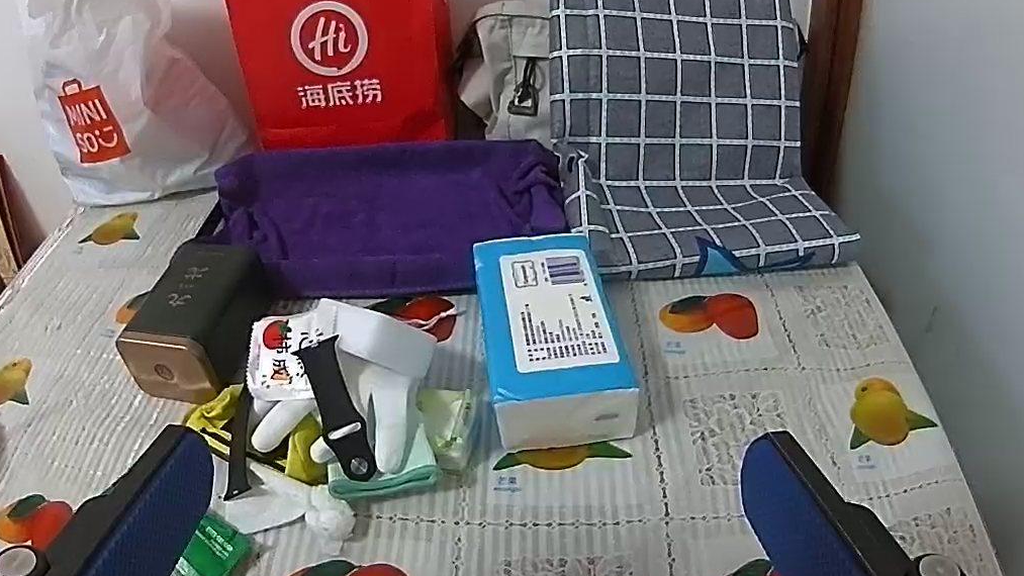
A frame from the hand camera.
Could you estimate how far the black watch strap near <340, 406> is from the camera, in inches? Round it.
14in
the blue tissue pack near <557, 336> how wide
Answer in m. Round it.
0.09m
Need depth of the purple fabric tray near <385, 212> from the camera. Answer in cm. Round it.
62cm
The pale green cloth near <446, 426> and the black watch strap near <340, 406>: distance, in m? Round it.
0.07m
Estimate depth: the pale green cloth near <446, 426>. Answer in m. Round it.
0.38m
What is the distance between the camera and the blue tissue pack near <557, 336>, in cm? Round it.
39cm
